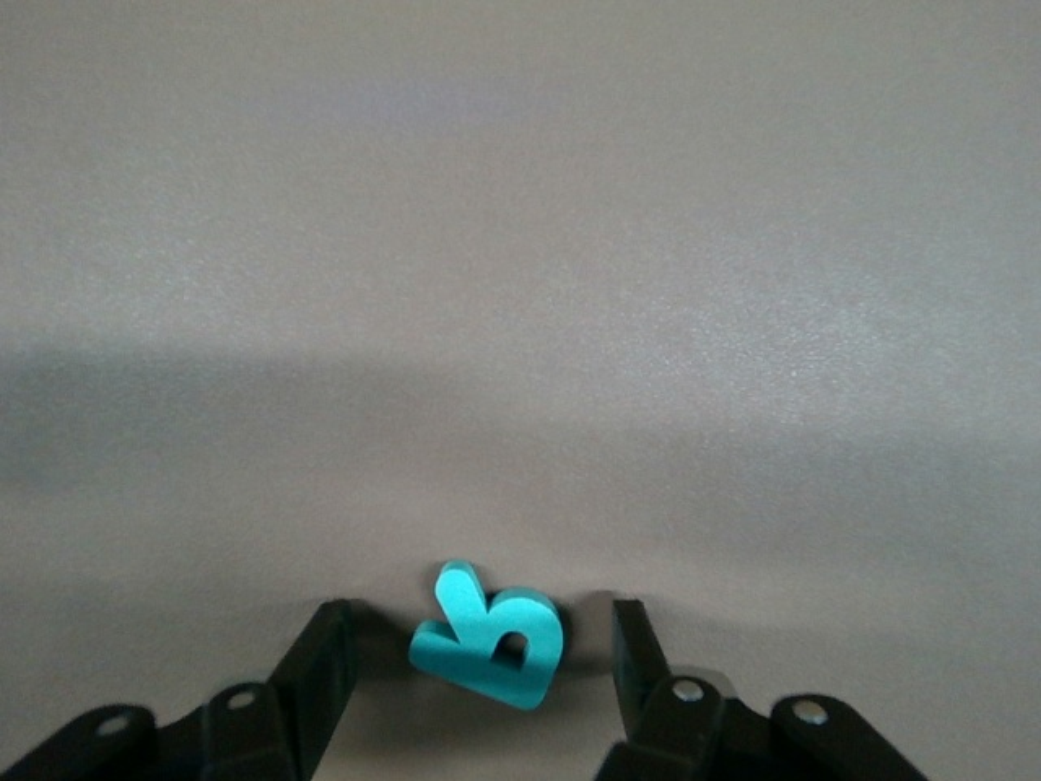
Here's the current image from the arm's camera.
Q1. Let's figure out how wide the teal letter is. (in cm)
A1. 2.9 centimetres

Q2. Where along the depth axis is the teal letter, counting from the camera (cm)?
A2. 14.8 centimetres

